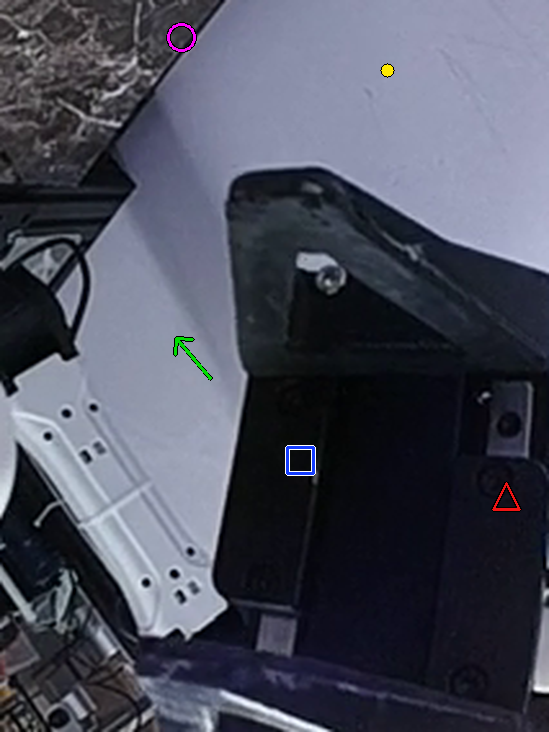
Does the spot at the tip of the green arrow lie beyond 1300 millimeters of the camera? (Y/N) N
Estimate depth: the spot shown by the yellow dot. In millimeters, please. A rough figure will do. about 648 millimeters
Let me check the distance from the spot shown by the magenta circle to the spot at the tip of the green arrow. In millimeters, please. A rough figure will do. about 276 millimeters
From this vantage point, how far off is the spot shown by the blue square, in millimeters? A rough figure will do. about 183 millimeters
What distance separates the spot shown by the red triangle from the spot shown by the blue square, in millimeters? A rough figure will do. about 43 millimeters
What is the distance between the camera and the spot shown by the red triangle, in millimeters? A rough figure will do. about 167 millimeters
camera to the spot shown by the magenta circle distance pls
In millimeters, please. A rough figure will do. about 628 millimeters
